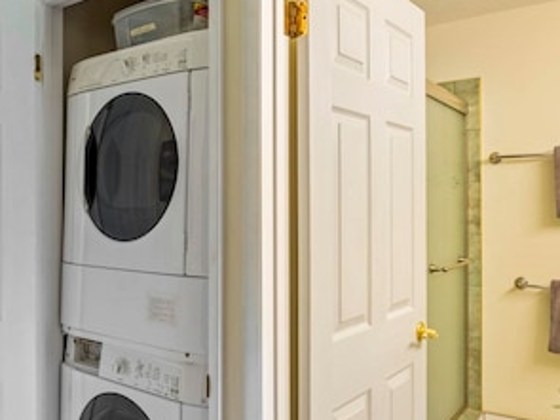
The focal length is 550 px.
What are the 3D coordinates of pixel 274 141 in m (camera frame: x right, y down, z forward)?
(-0.02, -0.16, 1.31)

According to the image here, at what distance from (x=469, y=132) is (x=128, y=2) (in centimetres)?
202

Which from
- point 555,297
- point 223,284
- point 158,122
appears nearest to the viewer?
point 223,284

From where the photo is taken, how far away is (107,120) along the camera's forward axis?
67.7 inches

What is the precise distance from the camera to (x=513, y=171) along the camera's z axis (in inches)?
122

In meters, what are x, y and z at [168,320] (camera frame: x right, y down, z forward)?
(-0.32, 0.31, 1.52)

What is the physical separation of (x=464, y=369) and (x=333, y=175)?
89.3 inches

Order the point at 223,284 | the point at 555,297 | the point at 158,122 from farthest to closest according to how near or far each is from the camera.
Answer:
the point at 555,297 → the point at 158,122 → the point at 223,284

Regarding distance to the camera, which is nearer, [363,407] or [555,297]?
[363,407]

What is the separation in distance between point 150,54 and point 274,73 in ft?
1.52

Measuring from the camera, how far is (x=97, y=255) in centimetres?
170

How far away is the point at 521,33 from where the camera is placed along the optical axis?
120 inches

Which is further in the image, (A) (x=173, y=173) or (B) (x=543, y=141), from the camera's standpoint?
(B) (x=543, y=141)

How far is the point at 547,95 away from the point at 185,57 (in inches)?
88.7

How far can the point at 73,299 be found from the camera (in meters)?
1.77

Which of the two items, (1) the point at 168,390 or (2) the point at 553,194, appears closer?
(1) the point at 168,390

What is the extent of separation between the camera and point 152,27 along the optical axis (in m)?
1.72

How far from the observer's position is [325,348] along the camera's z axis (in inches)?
54.4

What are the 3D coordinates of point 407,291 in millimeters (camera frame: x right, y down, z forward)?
(406, 263, 1785)

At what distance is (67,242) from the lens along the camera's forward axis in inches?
71.0

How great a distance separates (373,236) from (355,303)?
20cm

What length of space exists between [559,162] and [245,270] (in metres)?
2.26

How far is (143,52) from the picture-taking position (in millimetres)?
1593
